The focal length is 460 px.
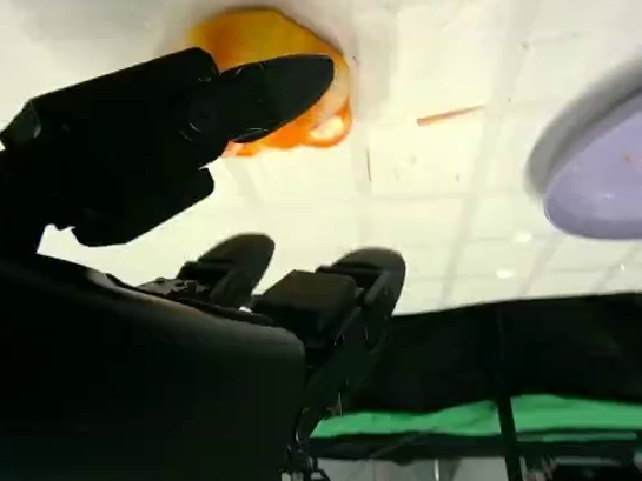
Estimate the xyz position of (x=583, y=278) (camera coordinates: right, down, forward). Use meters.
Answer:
(0.294, 0.042, 0.519)

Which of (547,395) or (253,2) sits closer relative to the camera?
(253,2)

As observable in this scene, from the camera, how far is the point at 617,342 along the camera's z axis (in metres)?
0.818

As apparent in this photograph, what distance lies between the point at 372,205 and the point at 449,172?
6.8cm

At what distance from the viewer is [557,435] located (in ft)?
3.398

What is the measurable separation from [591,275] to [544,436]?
0.716 m

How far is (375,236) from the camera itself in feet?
1.393

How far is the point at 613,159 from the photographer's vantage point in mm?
319

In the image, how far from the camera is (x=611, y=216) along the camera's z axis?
1.212ft

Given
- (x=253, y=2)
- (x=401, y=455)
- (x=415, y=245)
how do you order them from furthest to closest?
(x=401, y=455)
(x=415, y=245)
(x=253, y=2)

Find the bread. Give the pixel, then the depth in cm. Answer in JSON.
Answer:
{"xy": [266, 28], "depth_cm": 21.4}

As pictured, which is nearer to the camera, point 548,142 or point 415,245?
point 548,142

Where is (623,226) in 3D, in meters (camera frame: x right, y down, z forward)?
(0.245, -0.011, 0.374)

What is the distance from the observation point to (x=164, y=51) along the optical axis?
23.9cm

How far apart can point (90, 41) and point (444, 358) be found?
74.4 cm

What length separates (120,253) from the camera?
0.444 meters

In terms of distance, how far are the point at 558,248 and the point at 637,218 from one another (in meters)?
0.089

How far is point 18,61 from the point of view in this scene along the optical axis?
24.3 centimetres
